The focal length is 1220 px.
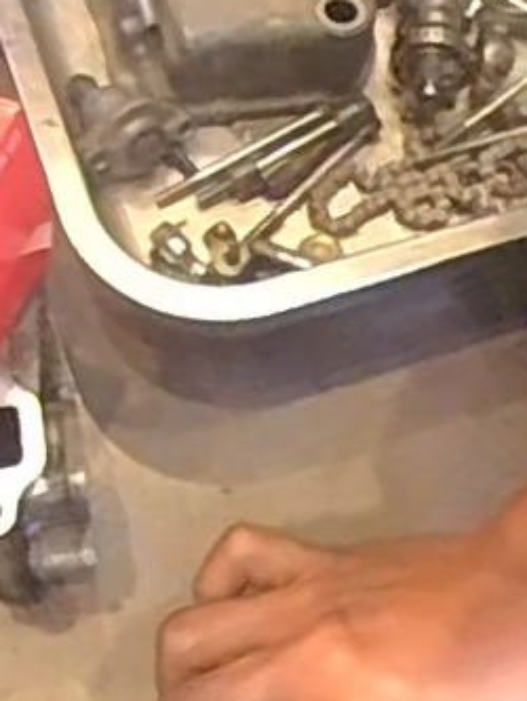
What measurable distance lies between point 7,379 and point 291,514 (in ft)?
0.429

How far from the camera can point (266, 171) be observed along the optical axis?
509mm

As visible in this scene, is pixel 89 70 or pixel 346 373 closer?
pixel 346 373

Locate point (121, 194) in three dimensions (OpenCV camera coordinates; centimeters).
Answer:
(-5.9, -6.5, 50.6)

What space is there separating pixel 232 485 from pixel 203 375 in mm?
46

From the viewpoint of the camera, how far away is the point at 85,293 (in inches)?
18.66

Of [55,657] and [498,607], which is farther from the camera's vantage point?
[55,657]

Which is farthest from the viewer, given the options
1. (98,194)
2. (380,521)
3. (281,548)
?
(98,194)

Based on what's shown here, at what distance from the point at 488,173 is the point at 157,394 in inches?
6.79

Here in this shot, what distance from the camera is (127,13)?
0.500 metres

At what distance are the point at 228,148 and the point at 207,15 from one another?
6.3cm

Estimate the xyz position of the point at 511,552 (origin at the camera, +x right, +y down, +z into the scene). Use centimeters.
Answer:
(7.4, 6.0, 37.6)

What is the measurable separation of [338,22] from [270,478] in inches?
7.46

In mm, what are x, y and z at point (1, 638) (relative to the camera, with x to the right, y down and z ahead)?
(-88, 96, 419)

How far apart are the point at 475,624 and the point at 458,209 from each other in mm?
201

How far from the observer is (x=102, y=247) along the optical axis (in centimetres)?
41.1

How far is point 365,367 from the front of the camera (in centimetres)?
47.6

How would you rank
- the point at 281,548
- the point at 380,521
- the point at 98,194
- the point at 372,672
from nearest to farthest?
the point at 372,672, the point at 281,548, the point at 380,521, the point at 98,194

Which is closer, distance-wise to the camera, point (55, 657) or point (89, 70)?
point (55, 657)

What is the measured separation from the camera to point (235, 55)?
1.634 ft

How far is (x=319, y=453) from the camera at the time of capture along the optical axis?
1.506 ft

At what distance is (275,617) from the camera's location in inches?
14.68

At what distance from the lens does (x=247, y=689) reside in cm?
35.9
